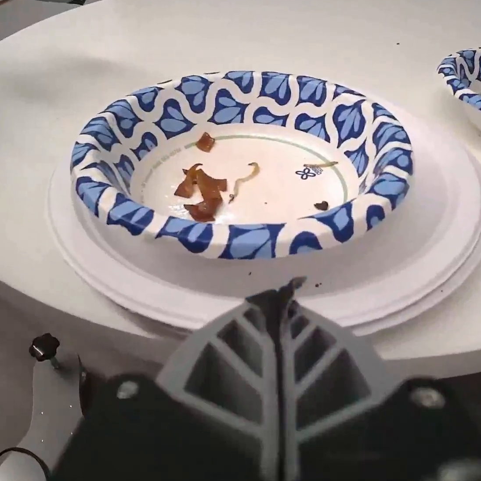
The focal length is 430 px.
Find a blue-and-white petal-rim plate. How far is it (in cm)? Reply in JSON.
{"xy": [325, 144], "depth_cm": 28.5}
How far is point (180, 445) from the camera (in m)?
0.062
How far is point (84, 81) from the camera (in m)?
0.444
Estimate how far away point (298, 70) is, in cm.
45.7
